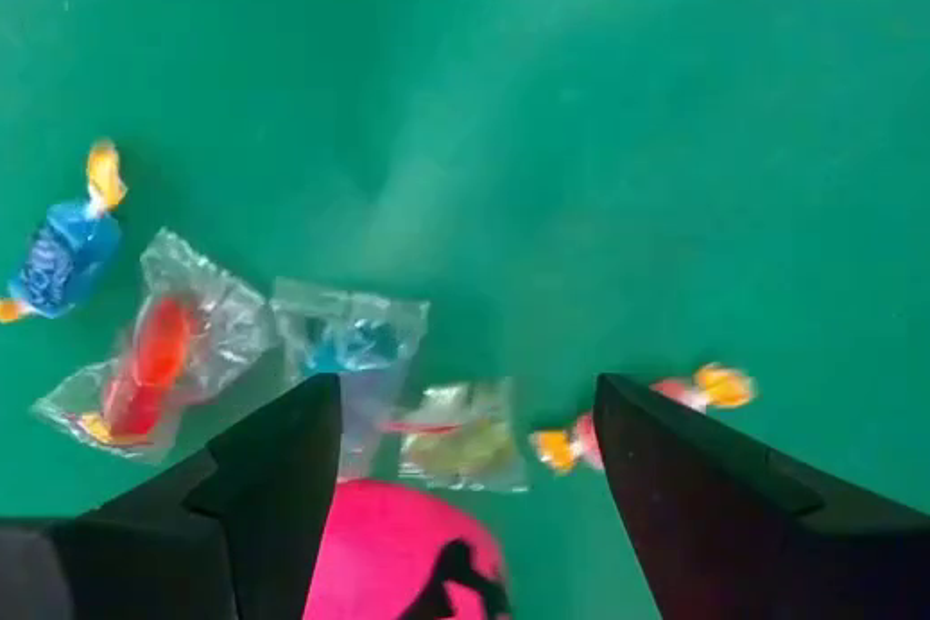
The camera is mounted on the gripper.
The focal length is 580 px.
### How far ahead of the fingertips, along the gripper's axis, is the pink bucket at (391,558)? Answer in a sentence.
Along the tool axis, the pink bucket at (391,558) sits beyond the tool tip by 0.034 m.

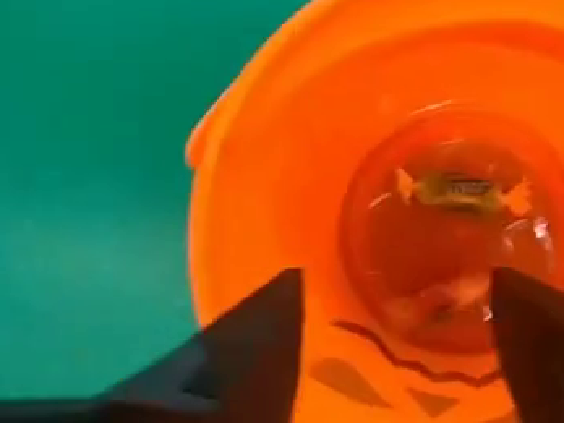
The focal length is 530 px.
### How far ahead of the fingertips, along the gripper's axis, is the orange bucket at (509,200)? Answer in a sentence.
Along the tool axis, the orange bucket at (509,200) sits beyond the tool tip by 0.121 m.

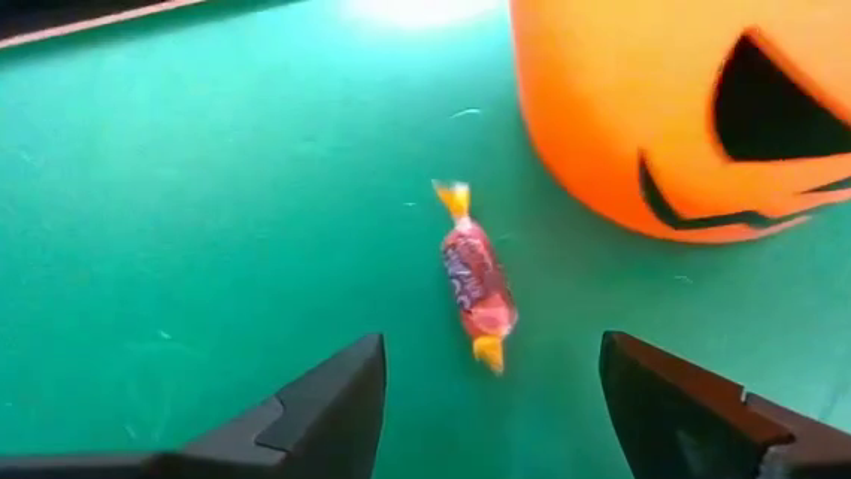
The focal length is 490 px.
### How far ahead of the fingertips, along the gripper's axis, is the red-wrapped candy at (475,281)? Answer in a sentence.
Along the tool axis, the red-wrapped candy at (475,281) sits beyond the tool tip by 0.032 m.

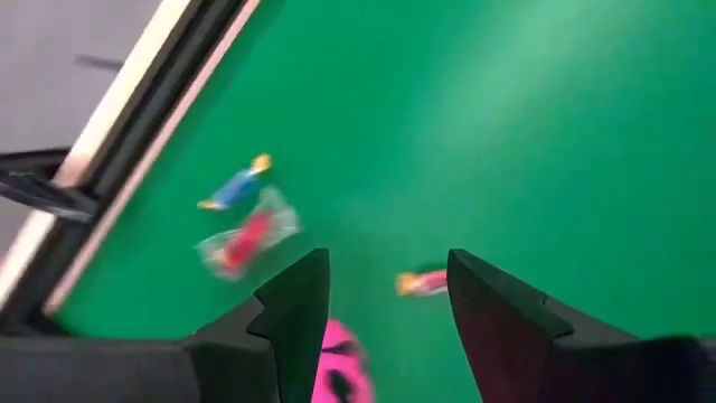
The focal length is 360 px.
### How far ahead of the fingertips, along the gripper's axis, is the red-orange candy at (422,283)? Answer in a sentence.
Along the tool axis, the red-orange candy at (422,283) sits beyond the tool tip by 0.131 m.

